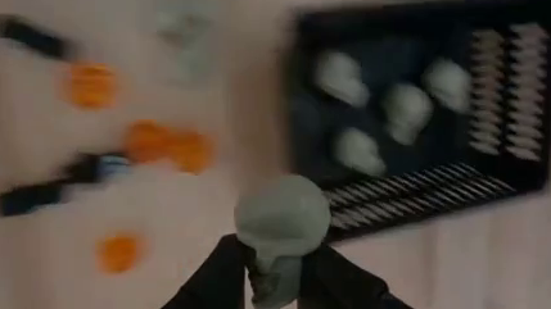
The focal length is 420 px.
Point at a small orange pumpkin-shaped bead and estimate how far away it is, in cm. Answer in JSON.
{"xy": [91, 80], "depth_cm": 20.9}
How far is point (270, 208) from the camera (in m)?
0.103
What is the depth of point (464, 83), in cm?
24.7
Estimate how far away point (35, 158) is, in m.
0.212
